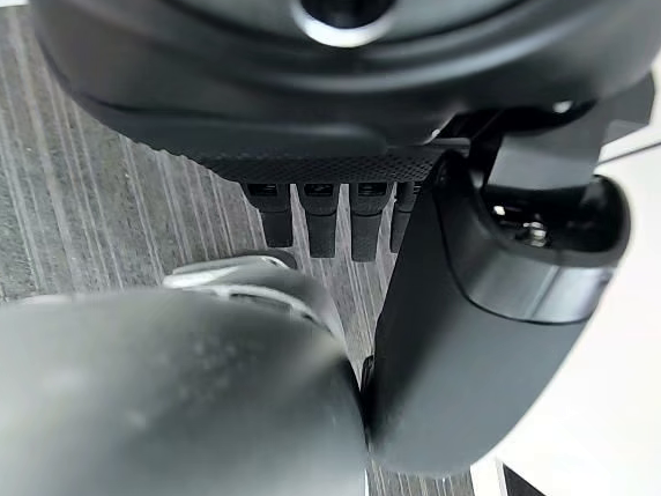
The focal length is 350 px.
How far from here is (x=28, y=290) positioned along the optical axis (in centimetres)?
50.5

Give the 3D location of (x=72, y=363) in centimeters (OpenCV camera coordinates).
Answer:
(-5.2, 2.3, 7.3)

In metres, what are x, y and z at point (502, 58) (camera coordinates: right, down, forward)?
(0.022, -0.024, 0.044)

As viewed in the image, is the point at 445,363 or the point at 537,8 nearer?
the point at 537,8

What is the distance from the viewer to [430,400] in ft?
0.259

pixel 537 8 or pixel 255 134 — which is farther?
pixel 255 134

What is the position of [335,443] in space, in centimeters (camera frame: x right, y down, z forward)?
(0.1, 4.8, 8.5)

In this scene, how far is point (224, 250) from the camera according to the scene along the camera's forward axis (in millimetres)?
549

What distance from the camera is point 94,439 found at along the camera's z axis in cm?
6.2

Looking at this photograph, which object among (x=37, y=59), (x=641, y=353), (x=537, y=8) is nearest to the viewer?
(x=537, y=8)

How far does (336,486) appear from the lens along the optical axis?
8.1 cm

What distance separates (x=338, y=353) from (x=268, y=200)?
6.5cm

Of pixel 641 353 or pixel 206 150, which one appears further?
pixel 641 353

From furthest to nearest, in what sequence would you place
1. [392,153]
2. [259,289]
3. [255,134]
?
[259,289] > [392,153] > [255,134]

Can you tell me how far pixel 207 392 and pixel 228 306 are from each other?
0.021m

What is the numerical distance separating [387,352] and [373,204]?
63 millimetres

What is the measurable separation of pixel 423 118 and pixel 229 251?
525mm

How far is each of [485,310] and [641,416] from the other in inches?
15.19

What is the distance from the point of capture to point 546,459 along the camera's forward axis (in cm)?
44.8

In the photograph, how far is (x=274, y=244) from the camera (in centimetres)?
19.0

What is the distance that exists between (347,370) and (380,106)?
0.079 m

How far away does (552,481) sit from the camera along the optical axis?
444 millimetres

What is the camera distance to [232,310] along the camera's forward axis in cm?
8.5
